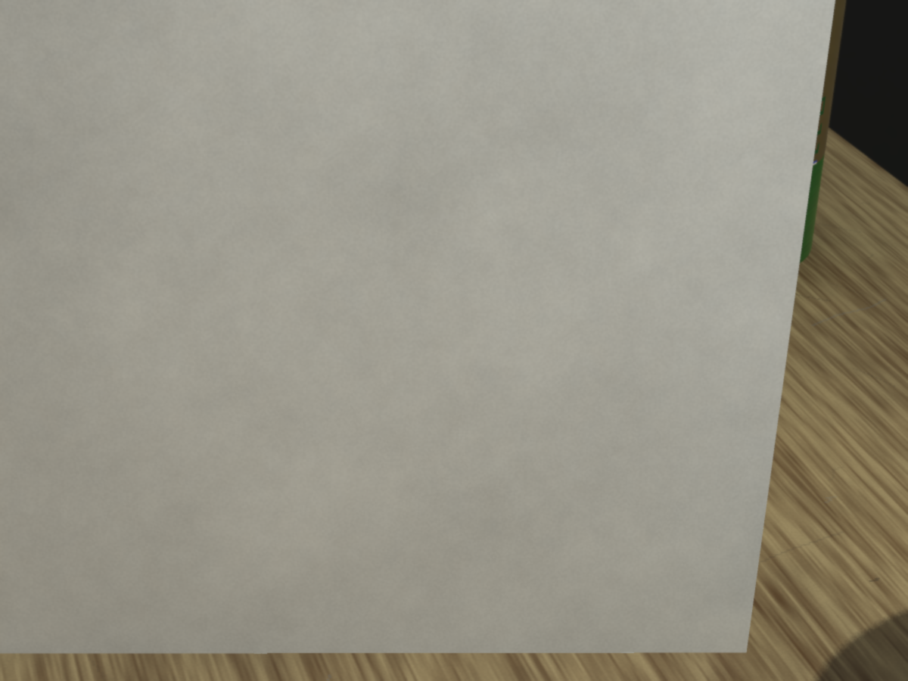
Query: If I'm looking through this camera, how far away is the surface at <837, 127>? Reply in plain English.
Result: The surface at <837, 127> is at a depth of 2215 mm.
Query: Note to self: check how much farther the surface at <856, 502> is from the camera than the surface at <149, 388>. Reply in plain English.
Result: With the surface at <149, 388> set to zero depth, the surface at <856, 502> sits at 121 mm.
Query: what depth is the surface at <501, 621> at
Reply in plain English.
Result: The depth at the surface at <501, 621> is 524 mm.
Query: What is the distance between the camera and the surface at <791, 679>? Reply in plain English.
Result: The surface at <791, 679> sits 524 mm from the camera.
